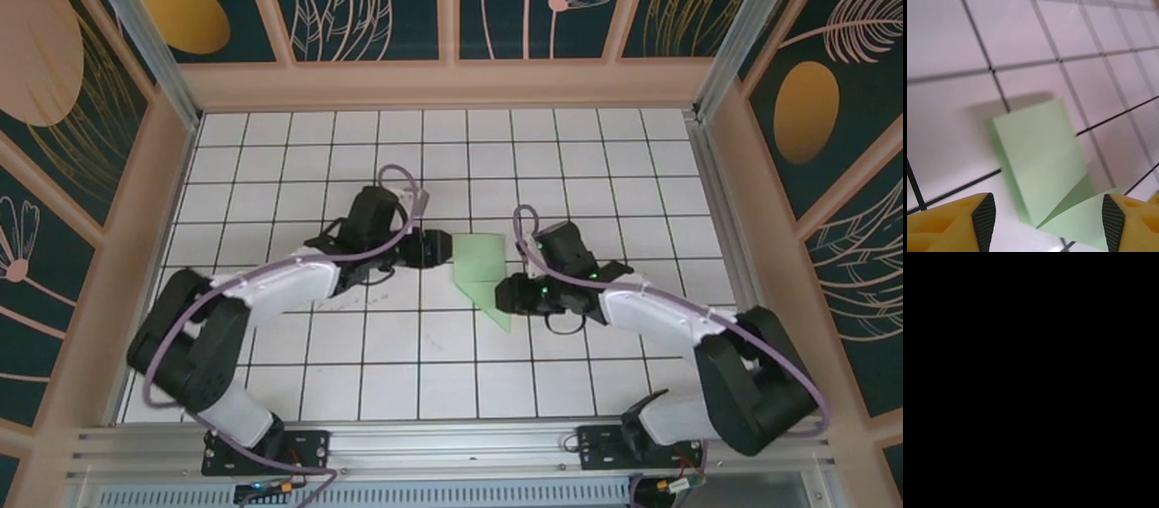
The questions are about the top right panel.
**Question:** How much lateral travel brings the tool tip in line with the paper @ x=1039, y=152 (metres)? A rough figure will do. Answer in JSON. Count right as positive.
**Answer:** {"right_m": -0.01}

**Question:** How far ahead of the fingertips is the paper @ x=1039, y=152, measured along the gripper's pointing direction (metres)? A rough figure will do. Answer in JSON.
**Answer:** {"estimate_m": 0.12}

